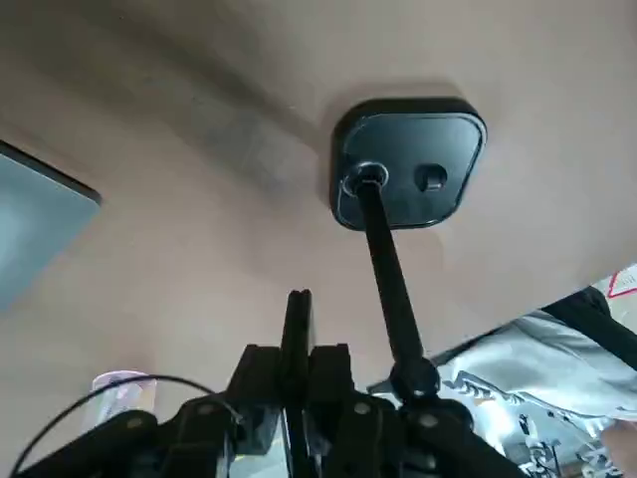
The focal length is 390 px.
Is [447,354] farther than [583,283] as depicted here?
Yes

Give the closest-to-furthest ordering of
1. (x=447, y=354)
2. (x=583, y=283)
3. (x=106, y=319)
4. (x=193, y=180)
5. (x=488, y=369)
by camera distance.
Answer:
1. (x=193, y=180)
2. (x=106, y=319)
3. (x=583, y=283)
4. (x=488, y=369)
5. (x=447, y=354)

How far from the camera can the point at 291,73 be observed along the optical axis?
26.1 centimetres

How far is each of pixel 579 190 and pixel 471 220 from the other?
0.12m

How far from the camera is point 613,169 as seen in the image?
1.262 feet

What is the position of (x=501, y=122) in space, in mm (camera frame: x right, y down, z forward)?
(150, -101, 321)

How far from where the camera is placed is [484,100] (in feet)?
0.99

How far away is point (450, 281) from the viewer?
487 mm

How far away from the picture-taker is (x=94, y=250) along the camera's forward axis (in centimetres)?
34.7

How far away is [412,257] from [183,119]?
280 millimetres

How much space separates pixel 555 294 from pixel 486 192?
0.28m

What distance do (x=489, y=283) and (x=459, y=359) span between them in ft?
1.34

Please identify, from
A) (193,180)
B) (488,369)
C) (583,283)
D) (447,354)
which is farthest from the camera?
(447,354)

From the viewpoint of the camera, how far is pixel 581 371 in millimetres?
700

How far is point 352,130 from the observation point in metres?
0.28

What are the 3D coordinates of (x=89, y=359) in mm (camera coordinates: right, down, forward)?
(-291, 146, 478)

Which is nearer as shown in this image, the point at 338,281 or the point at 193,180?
the point at 193,180

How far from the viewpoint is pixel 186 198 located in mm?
323

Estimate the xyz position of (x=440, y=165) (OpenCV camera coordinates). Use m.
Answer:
(0.099, -0.064, 0.320)

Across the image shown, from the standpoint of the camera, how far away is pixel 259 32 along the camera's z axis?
9.41 inches

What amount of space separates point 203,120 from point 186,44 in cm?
5.3

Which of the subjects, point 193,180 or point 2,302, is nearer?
point 193,180

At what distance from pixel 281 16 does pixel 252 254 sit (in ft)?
0.72
